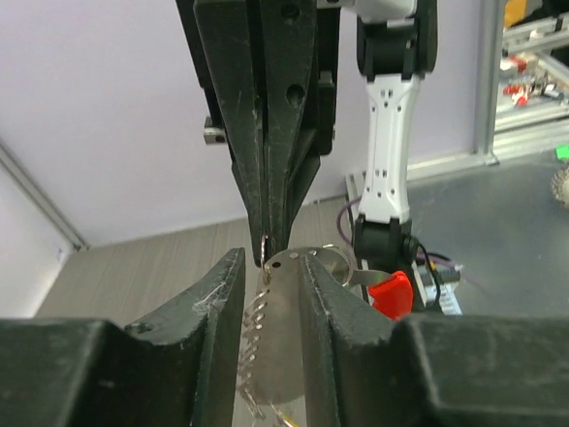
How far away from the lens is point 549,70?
3.131ft

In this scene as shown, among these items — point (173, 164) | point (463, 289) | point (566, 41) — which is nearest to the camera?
point (463, 289)

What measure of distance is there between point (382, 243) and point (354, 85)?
358mm

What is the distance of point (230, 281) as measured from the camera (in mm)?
113

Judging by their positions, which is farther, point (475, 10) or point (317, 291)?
point (475, 10)

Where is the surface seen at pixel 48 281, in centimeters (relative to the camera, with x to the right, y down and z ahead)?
(-55.7, 16.2, 87.5)

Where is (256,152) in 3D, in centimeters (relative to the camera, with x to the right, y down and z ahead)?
(-1.3, -2.7, 17.0)

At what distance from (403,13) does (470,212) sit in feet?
1.328

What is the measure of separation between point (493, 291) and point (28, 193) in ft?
3.219

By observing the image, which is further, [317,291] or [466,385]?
[317,291]

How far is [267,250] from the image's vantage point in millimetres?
174

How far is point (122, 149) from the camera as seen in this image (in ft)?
2.698

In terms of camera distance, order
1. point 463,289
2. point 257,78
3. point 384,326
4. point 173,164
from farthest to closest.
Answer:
1. point 173,164
2. point 463,289
3. point 257,78
4. point 384,326

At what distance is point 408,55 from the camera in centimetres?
46.6

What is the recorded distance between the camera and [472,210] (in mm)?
697

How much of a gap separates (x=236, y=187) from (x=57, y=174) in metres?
0.415

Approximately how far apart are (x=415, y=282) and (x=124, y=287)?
0.583m

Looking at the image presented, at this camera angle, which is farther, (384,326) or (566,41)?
(566,41)

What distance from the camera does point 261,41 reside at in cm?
16.1

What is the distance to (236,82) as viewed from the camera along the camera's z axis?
16.4 centimetres

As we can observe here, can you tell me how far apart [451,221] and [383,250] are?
9.37 inches

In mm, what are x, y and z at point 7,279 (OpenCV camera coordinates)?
(-593, 140, 787)

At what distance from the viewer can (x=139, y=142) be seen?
81.0cm
